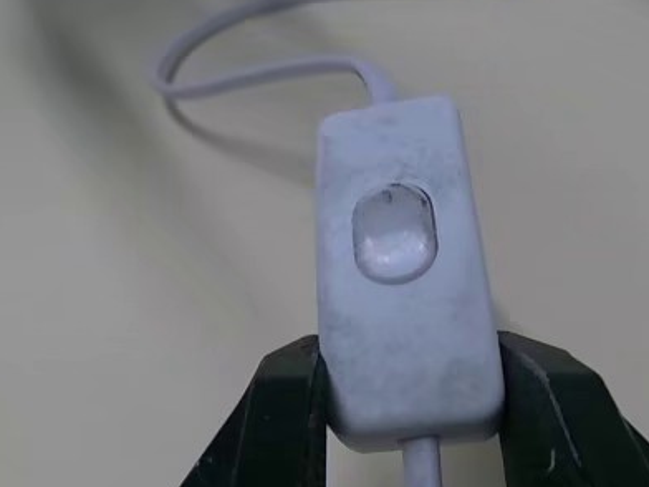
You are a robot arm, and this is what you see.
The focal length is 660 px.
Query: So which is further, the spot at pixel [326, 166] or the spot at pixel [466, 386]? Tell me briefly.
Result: The spot at pixel [326, 166], I'd say.
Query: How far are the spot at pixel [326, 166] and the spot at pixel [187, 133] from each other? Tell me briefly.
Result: Around 124 millimetres, point to point.
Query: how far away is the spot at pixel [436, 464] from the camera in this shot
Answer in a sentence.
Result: The depth is 80 millimetres.
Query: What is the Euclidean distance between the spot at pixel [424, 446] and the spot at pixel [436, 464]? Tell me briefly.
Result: 3 millimetres
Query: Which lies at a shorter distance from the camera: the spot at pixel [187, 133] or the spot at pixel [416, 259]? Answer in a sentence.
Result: It looks like the spot at pixel [416, 259] is nearer.
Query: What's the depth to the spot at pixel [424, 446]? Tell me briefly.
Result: 81 millimetres.
